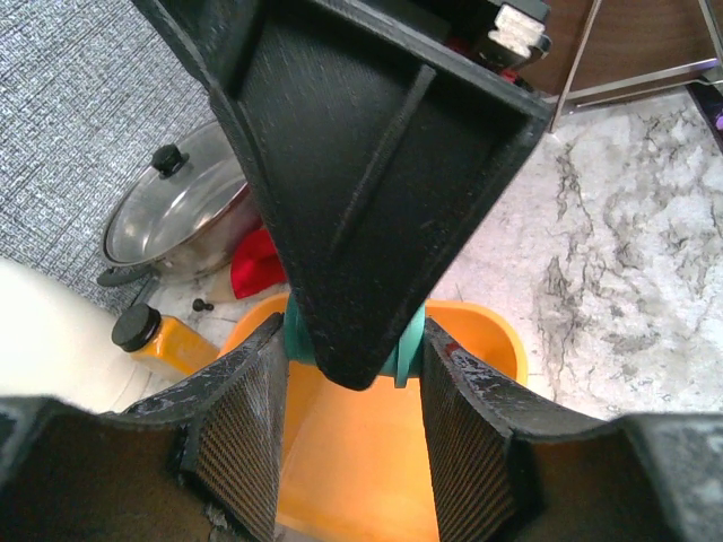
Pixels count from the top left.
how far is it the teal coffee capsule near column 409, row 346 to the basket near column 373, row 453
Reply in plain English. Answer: It's about 233 mm.
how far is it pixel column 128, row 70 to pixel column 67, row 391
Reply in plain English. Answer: It's about 454 mm.
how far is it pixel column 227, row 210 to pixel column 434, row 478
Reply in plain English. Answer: It's about 401 mm.
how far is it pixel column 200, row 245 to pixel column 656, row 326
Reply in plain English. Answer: It's about 425 mm.
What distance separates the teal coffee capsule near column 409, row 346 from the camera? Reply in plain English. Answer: Estimated at 131 mm.
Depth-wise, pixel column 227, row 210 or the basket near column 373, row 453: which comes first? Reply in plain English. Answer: I'd say the basket near column 373, row 453.
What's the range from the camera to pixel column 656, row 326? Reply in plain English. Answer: Somewhere near 307 mm.
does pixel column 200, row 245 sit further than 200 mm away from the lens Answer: yes
